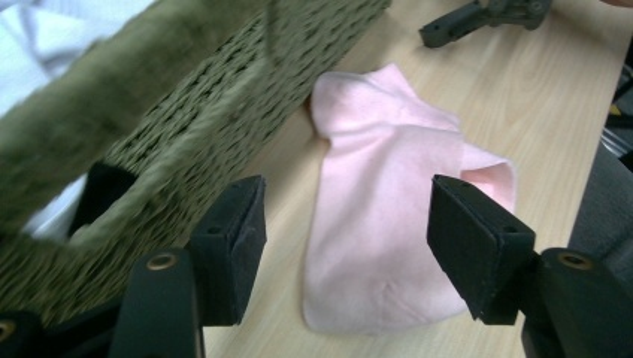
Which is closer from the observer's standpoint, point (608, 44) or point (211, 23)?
point (211, 23)

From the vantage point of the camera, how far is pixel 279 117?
0.171 m

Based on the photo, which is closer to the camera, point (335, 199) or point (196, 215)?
point (196, 215)

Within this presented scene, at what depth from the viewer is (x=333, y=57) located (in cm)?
19.1

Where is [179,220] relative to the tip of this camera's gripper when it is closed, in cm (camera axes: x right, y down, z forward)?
(-6.6, 0.9, 2.0)

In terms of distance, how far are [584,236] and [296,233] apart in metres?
0.295

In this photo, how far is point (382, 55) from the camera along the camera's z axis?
226mm

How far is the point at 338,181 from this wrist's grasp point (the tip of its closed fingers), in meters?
0.074

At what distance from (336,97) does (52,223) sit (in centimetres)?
14.6

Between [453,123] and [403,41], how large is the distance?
7.3cm

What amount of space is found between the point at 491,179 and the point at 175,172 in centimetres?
17.2

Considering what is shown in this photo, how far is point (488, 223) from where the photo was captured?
0.074 meters

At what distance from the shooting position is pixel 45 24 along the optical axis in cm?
13.8

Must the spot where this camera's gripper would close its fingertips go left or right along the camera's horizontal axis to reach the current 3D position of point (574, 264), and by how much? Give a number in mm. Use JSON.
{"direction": "right", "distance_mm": 41}

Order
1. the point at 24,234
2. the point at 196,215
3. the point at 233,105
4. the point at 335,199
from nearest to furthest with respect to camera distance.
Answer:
the point at 24,234, the point at 233,105, the point at 196,215, the point at 335,199

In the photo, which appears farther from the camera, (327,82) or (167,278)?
(327,82)

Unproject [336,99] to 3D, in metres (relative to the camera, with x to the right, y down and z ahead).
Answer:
(0.012, -0.047, 0.191)

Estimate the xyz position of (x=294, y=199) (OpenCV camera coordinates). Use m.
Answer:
(-0.012, 0.011, 0.179)

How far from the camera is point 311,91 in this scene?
197 mm

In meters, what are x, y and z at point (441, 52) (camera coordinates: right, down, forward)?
(0.092, -0.093, 0.238)

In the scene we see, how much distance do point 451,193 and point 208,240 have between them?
0.065 metres

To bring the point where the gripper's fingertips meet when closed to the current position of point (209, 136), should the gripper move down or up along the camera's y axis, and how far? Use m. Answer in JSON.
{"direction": "up", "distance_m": 0.022}

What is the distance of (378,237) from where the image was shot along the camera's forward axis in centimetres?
18.1

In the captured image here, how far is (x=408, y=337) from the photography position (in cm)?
16.9

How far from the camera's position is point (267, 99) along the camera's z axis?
137 millimetres

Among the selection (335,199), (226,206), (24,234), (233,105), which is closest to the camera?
(24,234)

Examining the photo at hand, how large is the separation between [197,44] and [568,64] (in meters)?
0.312
